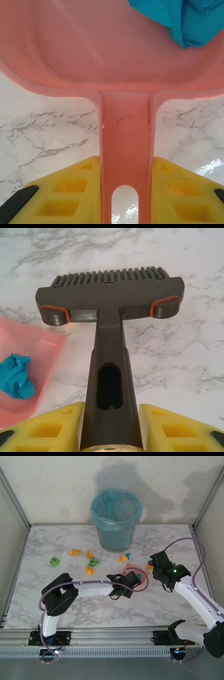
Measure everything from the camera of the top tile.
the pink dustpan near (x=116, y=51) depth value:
11 cm
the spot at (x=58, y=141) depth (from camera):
12 cm
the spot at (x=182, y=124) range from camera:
11 cm
